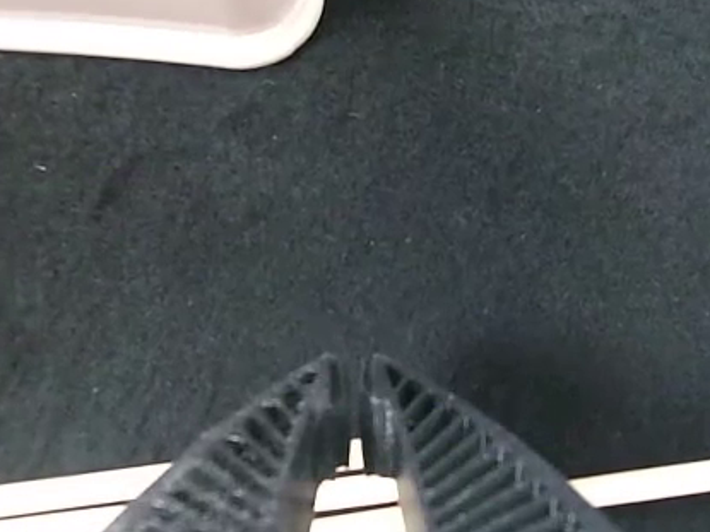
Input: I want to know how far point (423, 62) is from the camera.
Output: Looks like 17.4 centimeters.
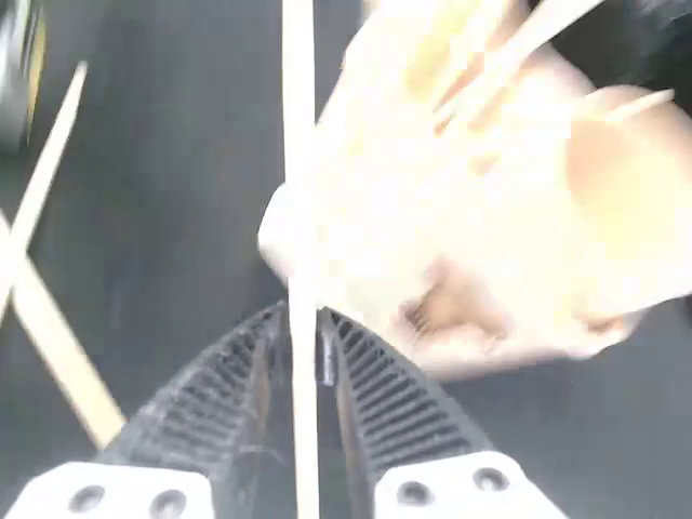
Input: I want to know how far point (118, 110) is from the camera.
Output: Looks like 30.2 centimeters.
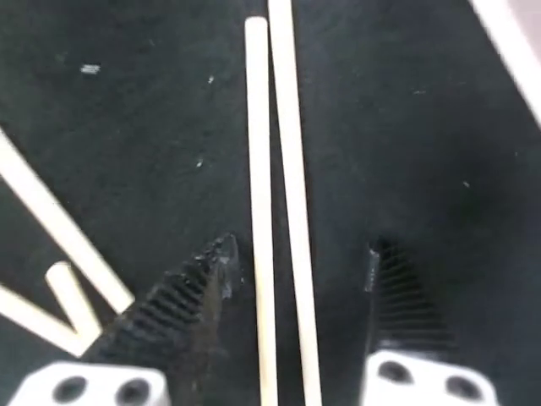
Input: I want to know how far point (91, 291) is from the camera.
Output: Looks like 12.6 centimeters.
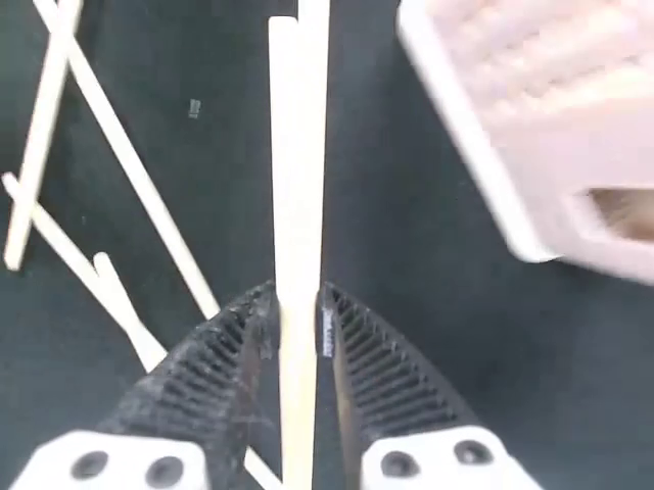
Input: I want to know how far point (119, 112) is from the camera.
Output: Looks like 18.9 centimeters.
